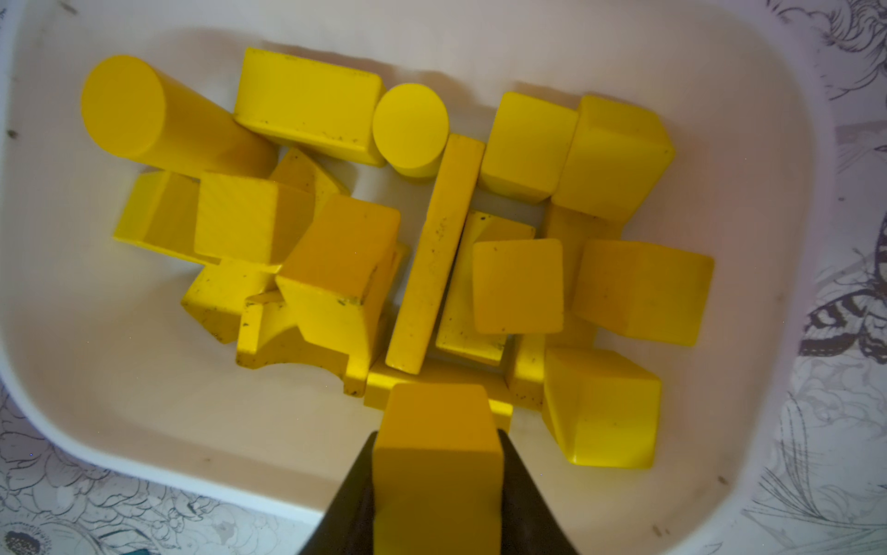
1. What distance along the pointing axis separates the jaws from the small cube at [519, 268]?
3.2 centimetres
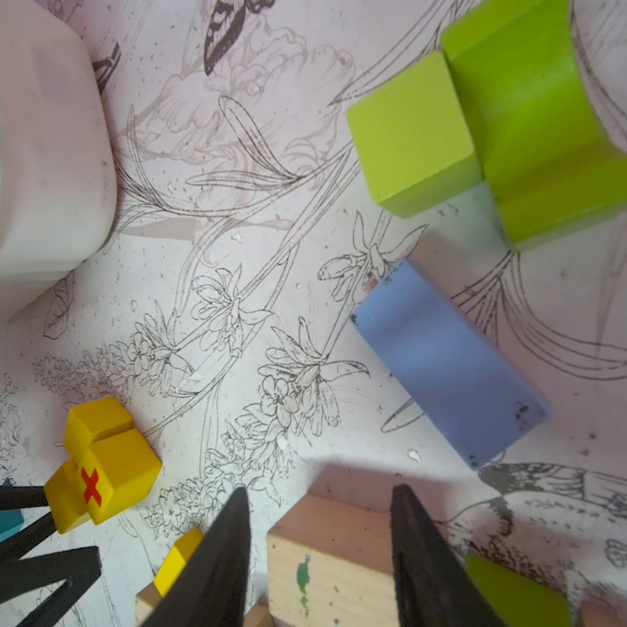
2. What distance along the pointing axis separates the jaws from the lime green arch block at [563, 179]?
2.6 centimetres
